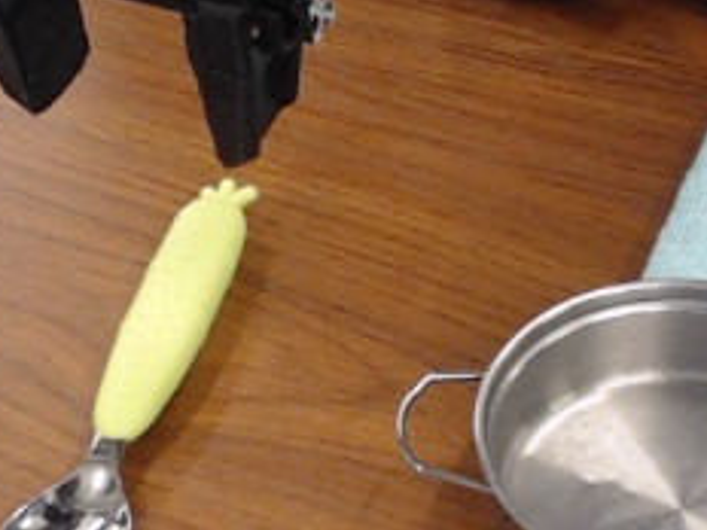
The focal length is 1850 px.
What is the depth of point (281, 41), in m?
0.40
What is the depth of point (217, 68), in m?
0.40
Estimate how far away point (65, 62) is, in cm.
45.0
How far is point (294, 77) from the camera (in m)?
0.43
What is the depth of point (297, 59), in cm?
42.3
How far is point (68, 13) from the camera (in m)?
0.45
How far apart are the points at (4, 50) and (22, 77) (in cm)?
0.9
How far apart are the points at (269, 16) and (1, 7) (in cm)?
6.7
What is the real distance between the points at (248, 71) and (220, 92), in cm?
1.2
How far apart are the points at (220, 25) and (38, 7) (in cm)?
6.6
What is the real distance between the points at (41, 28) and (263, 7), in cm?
7.2
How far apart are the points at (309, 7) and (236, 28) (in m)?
0.02
